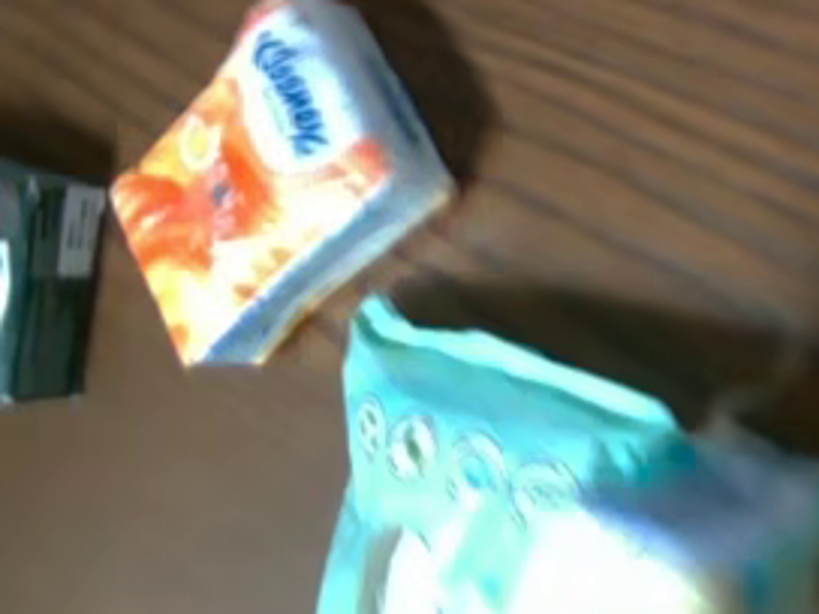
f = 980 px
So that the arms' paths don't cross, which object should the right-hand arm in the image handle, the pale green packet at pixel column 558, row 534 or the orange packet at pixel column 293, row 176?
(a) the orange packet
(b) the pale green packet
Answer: b
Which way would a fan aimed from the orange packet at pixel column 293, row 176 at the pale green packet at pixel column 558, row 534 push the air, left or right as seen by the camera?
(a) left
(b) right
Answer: b
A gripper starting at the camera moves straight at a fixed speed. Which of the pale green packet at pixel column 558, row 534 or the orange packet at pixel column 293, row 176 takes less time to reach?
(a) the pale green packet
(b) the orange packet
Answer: a
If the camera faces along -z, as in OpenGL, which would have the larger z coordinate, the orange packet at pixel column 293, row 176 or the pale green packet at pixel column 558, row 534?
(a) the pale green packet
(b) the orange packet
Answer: a
